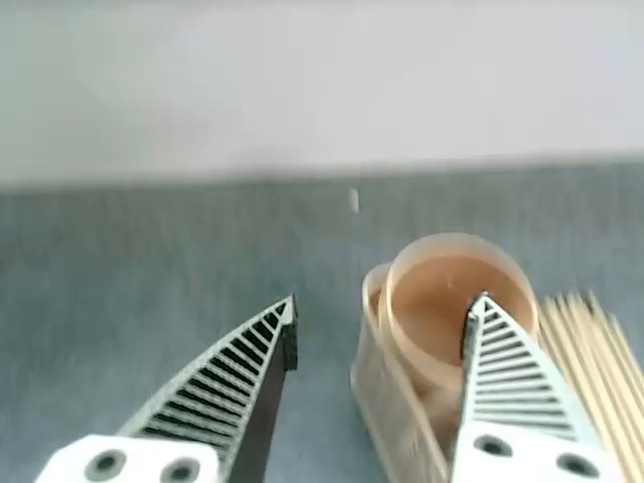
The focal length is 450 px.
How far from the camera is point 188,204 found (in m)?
0.484

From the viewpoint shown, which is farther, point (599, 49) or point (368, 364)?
point (599, 49)

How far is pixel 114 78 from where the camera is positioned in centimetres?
40.4

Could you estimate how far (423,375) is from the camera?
0.219m

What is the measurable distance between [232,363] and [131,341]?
33.6 centimetres

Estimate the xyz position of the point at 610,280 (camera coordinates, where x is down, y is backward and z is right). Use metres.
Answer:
(0.037, -0.432, 0.273)

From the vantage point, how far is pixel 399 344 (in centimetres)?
22.3

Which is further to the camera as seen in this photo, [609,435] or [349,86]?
[349,86]

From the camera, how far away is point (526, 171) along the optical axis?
20.01 inches

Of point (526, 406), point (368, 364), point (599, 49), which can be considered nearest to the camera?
point (526, 406)

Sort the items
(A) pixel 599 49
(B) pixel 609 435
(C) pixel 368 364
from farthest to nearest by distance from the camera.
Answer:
(A) pixel 599 49 → (B) pixel 609 435 → (C) pixel 368 364

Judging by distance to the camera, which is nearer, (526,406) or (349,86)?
(526,406)

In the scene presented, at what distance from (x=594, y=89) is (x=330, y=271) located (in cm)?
31.1

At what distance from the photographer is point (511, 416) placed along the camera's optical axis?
3.26 inches

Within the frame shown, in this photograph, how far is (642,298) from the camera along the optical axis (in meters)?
0.421

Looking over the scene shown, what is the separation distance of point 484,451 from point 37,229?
50.6 centimetres

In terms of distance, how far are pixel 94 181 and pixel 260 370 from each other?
474mm

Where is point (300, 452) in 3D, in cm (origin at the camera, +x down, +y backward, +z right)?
(16.2, -35.0, -1.6)

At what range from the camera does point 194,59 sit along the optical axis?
392 millimetres

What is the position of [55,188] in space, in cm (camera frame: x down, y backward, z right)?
(-5.8, -49.8, -28.9)

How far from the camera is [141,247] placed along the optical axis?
45.4 centimetres

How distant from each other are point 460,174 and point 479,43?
0.150 m

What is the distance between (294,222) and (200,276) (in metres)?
0.108
